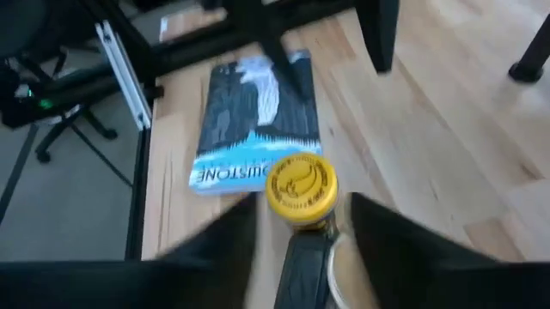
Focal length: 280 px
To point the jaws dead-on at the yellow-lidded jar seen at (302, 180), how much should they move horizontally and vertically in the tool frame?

Right: 0.2 in; down: 1.0 in.

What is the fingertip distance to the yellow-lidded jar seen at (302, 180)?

Approximately 2.9 in.

